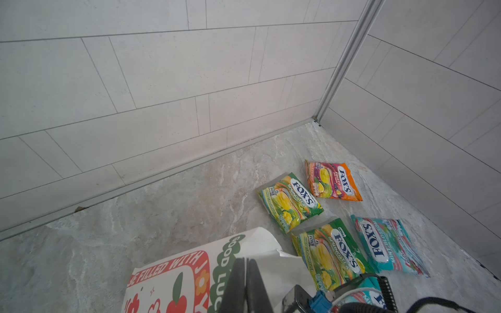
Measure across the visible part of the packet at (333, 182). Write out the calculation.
Physical size ≈ 11.5 cm
Edges: (332, 198), (335, 163)
Size in pixels = √((335 - 332)² + (198 - 163)²) = 35 px
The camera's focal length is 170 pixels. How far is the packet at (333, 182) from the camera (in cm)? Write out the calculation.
Distance from the camera = focal length · physical size / size in pixels = 170 · 11.5 / 35 = 55.9 cm
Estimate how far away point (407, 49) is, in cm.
50.6
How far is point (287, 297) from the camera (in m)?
0.174
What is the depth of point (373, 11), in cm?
52.5
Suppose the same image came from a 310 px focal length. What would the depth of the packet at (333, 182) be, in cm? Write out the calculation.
Distance from the camera = focal length · physical size / size in pixels = 310 · 11.5 / 35 = 101.9 cm
